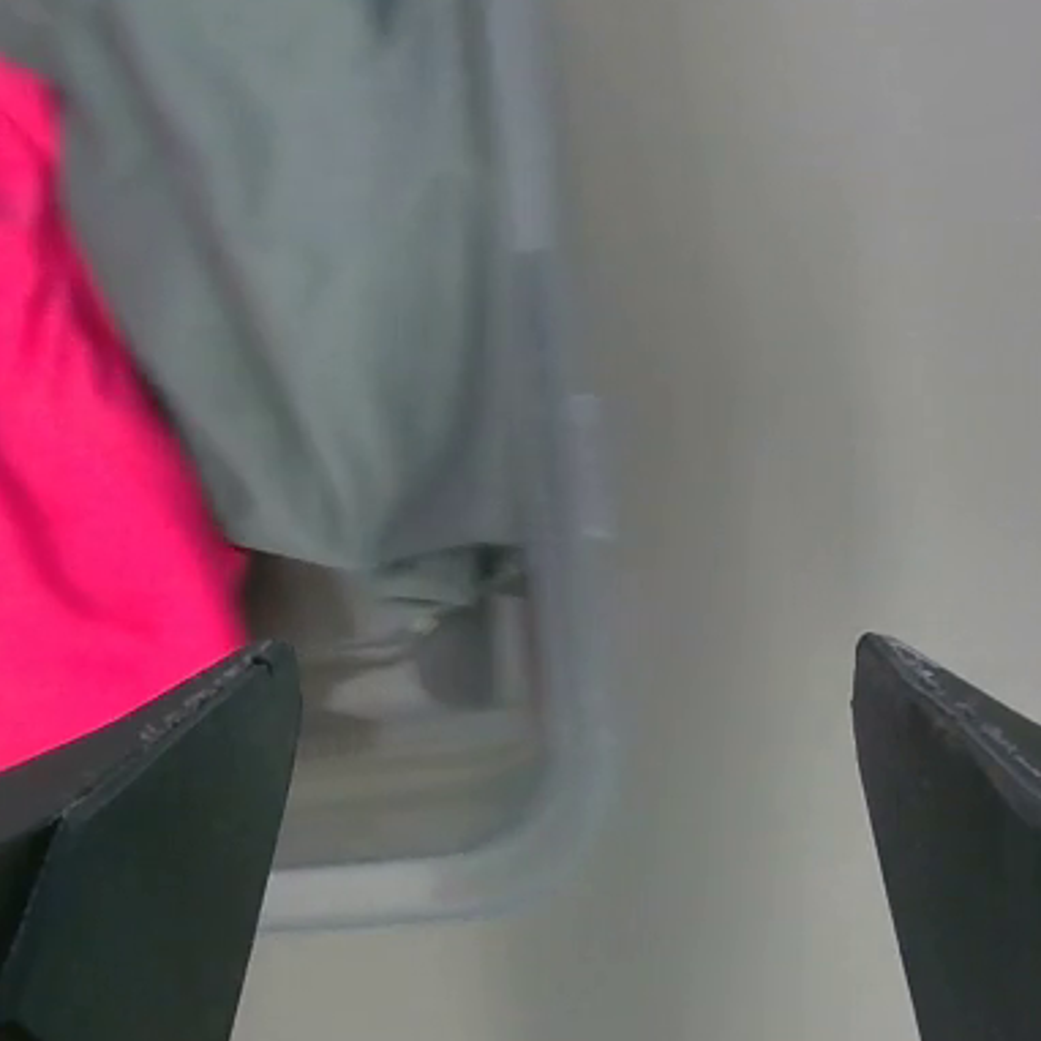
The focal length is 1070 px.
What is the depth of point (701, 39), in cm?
35.2
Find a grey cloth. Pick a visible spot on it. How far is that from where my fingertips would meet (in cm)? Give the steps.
Where the fingertips would meet: at (571, 665), depth ≈ 14.9 cm
Grey cloth: at (273, 170), depth ≈ 37.5 cm
Ahead = object depth − fingertip depth = 37.5 − 14.9 = 22.6 cm
Right of the fingertips ≈ -10.4 cm
Down from the fingertips ≈ -14.6 cm
Total distance = √(ahead² + right² + down²) = √(22.6² + (-10.4)² + (-14.6)²) = 28.8 cm
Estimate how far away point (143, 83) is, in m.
0.386
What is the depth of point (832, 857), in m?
0.335
